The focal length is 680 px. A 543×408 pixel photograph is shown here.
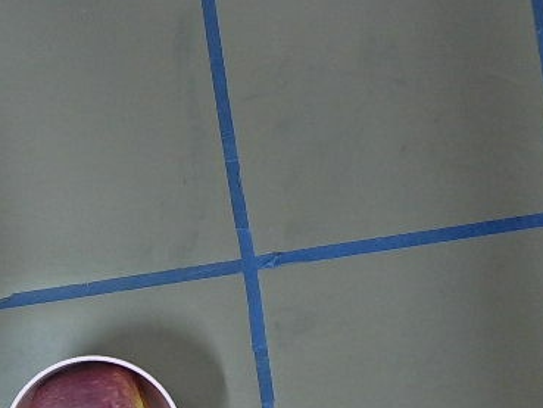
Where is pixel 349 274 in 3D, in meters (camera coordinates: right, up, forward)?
(0.056, -0.051, 0.497)

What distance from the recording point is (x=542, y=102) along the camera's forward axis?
1.674 ft

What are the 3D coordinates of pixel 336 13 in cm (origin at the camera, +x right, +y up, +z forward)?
(4.6, 13.7, 50.6)

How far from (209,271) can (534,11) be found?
0.301 metres

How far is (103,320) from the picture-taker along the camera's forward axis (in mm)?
488

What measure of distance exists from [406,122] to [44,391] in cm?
31.4

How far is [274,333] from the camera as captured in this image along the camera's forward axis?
19.40 inches

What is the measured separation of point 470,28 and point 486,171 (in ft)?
0.340

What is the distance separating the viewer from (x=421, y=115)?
0.506m

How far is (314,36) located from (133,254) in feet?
0.672

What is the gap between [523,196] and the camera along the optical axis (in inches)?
19.92

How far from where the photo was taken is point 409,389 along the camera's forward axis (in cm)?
49.4

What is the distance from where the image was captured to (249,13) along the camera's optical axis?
1.651ft

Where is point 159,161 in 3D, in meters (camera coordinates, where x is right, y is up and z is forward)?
(-0.081, 0.031, 0.495)

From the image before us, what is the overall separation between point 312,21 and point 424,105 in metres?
0.101

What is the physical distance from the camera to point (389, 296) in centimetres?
49.7

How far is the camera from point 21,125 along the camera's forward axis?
19.35 inches

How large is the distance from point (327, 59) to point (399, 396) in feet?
0.819
